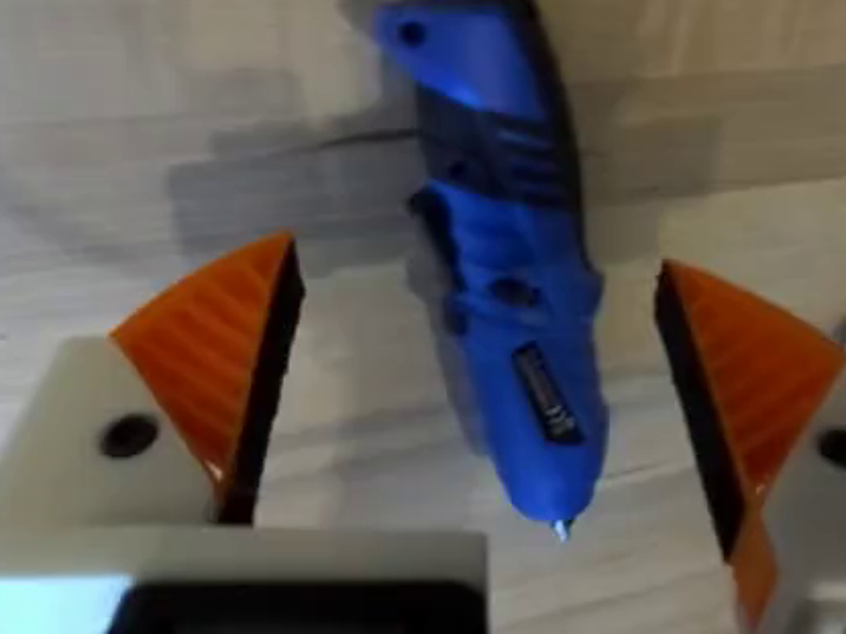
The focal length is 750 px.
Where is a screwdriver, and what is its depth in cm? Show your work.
Location: (504, 257)
Endpoints: (438, 272), (584, 245)
Apparent size = sqrt((584 - 438)^2 + (272 - 245)^2) = 148 px
Actual size: about 4.8 cm
Depth = focal length * actual size / apparent size = 750 * 4.8 / 148 = 24.3 cm
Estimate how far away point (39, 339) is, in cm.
23.8
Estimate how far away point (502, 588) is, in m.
0.36
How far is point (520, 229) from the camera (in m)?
0.22
